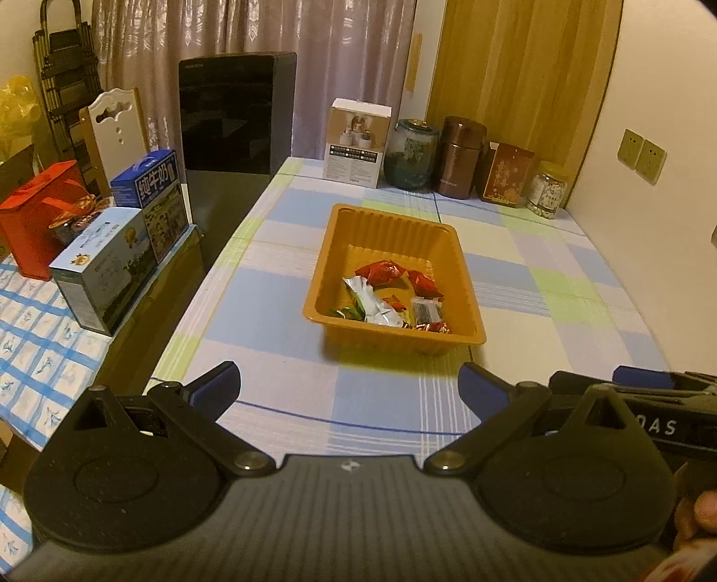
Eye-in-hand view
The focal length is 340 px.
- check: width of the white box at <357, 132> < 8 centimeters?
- nope
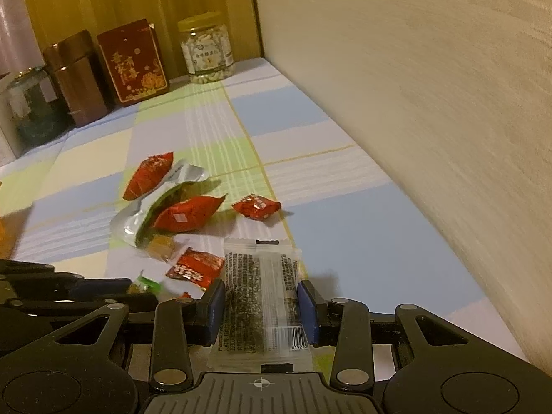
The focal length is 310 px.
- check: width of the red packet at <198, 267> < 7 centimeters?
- yep
